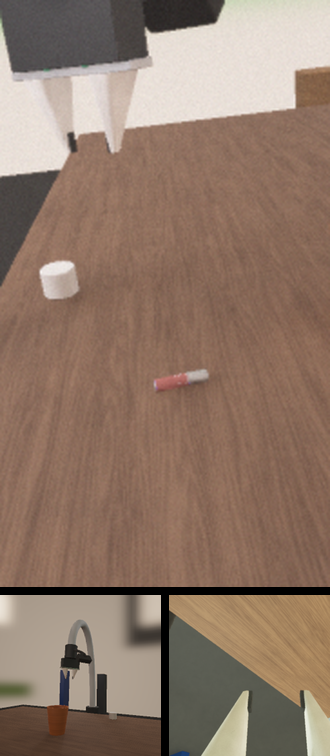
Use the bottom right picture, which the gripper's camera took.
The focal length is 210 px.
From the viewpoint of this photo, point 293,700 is 51.9 cm away.
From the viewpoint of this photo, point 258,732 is 264.2 cm away.
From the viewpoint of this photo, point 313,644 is 36.7 cm away.
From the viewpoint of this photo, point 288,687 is 47.6 cm away.
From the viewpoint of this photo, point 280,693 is 193.0 cm away.
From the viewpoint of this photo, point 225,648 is 38.7 cm away.
